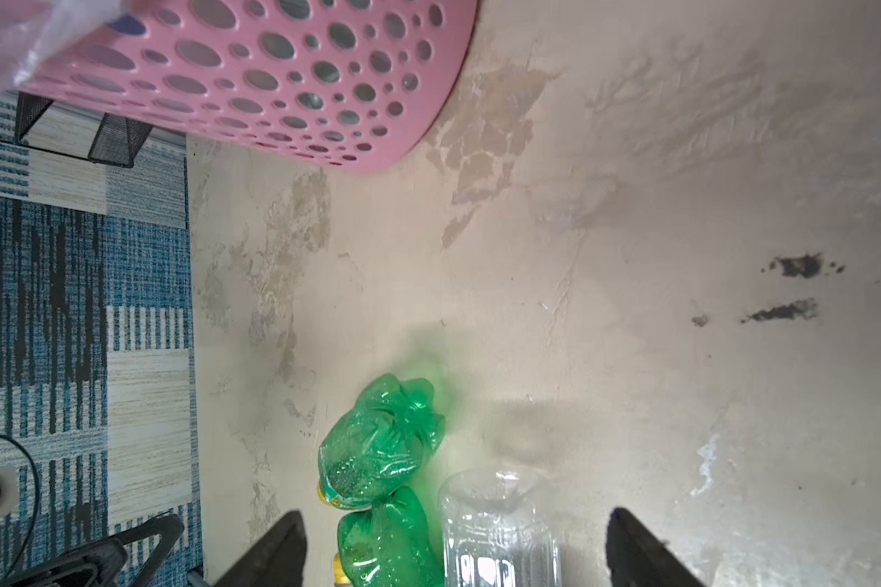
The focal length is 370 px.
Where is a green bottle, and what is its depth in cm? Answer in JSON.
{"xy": [382, 440], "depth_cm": 21.3}
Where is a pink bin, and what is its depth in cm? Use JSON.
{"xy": [320, 80], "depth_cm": 19.7}
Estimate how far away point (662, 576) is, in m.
0.070
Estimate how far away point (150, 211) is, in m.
0.645
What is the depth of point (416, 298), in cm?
28.3
